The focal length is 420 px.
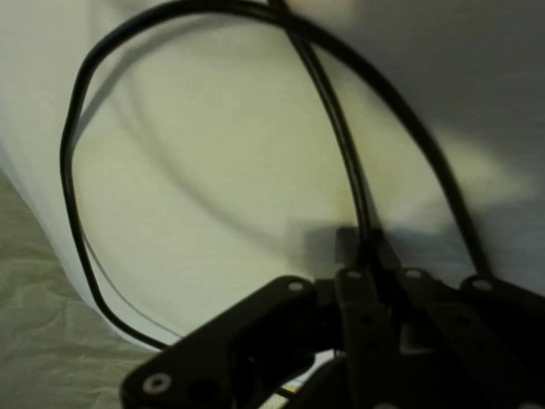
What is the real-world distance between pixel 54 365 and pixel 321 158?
859 millimetres

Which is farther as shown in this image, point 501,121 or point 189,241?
point 189,241

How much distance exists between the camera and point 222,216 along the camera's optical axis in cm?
19.5

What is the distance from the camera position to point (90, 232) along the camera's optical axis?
0.259m

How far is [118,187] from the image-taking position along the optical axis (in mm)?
220

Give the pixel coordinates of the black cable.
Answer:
(341, 128)

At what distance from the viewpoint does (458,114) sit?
0.126 meters

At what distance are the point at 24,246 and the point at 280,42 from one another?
25.81 inches

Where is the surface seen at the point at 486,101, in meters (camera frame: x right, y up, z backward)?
(0.063, 0.030, -0.121)

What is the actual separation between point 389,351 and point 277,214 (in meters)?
0.098

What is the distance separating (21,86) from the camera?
0.725 feet

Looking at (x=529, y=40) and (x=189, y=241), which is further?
(x=189, y=241)

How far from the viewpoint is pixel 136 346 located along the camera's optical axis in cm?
67.6

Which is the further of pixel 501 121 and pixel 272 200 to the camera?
pixel 272 200

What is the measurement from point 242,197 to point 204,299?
0.088 m

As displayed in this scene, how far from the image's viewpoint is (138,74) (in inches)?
6.95

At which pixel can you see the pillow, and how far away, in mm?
(206,170), 185 mm

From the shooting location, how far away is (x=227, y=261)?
0.698ft

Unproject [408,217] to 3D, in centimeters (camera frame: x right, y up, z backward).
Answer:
(5.0, -0.5, -15.1)
